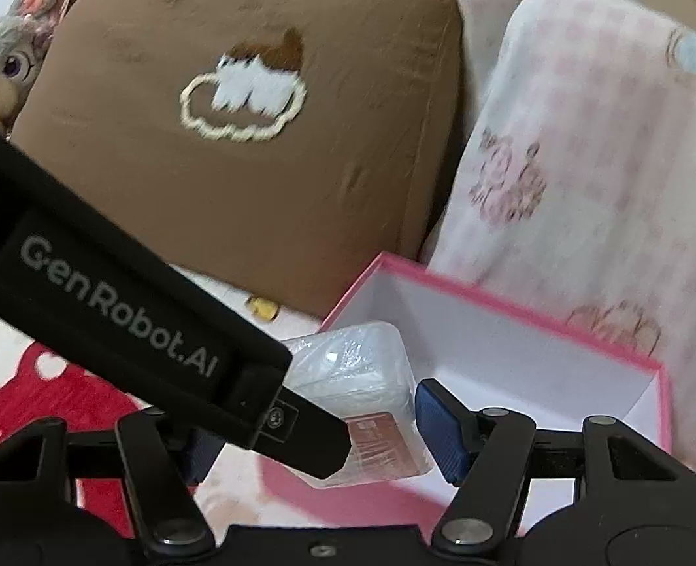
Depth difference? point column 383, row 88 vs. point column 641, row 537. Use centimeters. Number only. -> 34.6
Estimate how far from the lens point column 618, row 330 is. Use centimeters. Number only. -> 37.2
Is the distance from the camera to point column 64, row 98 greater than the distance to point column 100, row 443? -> Yes
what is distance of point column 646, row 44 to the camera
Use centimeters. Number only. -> 28.2
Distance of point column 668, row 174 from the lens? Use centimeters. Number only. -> 30.7
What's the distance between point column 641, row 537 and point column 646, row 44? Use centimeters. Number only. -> 36.5
